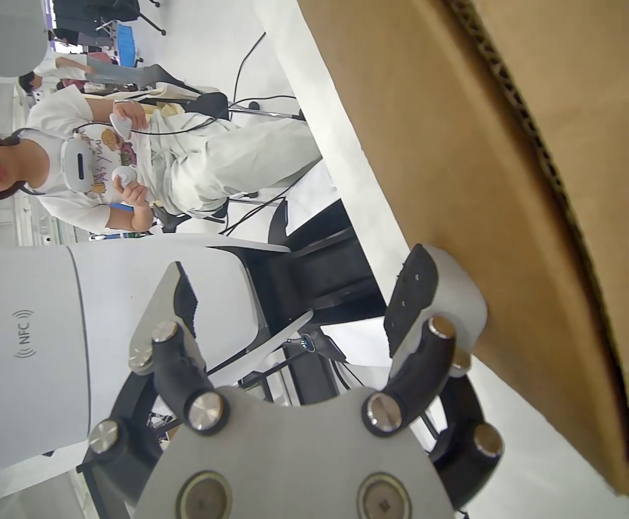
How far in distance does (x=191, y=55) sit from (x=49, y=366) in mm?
2450

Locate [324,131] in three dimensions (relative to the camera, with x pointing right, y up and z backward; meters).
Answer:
(0.025, 0.144, -0.282)

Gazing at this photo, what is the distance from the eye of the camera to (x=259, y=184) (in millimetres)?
658

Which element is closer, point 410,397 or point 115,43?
point 410,397

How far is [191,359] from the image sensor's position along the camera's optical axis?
0.240 ft

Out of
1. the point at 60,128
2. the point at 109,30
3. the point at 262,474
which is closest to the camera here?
the point at 262,474

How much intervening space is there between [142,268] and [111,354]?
0.088 m

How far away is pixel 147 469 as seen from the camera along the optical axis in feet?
0.181

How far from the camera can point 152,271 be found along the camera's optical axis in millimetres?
254

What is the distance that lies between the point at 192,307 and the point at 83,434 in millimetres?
241

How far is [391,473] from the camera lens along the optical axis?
4.7 centimetres

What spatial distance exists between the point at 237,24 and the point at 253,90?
0.493 metres

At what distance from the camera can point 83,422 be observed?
19.5 centimetres

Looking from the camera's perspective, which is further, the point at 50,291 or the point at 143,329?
the point at 50,291

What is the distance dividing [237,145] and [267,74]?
0.906 metres

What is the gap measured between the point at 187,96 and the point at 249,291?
0.899 metres

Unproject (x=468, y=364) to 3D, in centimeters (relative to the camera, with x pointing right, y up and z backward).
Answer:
(5.5, -3.8, -7.4)

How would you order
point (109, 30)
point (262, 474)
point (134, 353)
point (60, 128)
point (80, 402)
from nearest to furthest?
point (262, 474) → point (134, 353) → point (80, 402) → point (60, 128) → point (109, 30)

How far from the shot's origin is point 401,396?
6.1cm

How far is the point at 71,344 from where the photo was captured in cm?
18.6

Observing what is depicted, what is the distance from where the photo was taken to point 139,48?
8.609 ft

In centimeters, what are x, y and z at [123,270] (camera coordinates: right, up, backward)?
(-18.6, -2.1, -23.8)

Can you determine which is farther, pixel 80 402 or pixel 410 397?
pixel 80 402
